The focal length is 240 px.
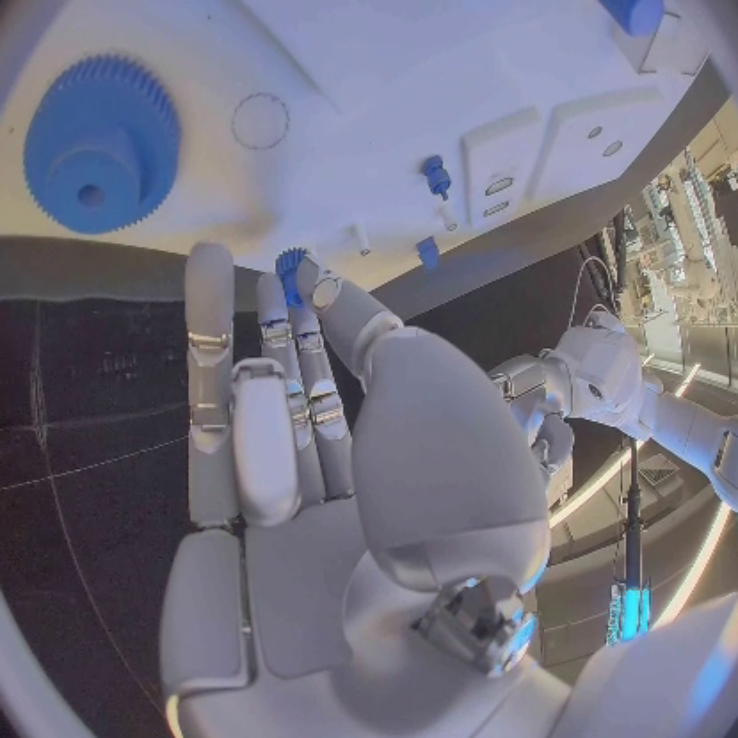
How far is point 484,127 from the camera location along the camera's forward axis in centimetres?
10.2

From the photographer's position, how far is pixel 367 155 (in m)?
0.11

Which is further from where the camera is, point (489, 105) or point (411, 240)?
point (411, 240)

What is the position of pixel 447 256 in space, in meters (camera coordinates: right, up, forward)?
(0.108, 0.123, 0.303)

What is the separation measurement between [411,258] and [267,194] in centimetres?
19.6

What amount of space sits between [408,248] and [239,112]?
0.20 metres

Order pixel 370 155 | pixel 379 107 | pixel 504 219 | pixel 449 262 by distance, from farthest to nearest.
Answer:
pixel 449 262
pixel 504 219
pixel 370 155
pixel 379 107

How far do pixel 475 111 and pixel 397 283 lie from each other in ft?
0.85

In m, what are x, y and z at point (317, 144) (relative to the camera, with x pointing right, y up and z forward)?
(-0.025, 0.085, 0.093)

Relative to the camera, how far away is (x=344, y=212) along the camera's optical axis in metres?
0.15

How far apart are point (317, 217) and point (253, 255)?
0.05 meters

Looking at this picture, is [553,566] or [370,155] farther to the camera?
[553,566]

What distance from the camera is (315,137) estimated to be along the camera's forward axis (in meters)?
0.09

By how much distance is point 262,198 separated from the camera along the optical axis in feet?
0.36

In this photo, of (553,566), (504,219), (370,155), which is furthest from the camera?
(553,566)

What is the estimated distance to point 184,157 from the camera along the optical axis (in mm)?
67

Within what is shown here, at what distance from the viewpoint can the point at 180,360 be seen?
518 mm

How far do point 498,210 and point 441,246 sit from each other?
80mm

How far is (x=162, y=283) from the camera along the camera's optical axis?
0.14 meters

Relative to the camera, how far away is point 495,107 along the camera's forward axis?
90 millimetres

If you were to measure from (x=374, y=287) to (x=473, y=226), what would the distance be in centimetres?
15.4

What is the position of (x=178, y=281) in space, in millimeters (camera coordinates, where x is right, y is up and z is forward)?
(-148, 52, 146)
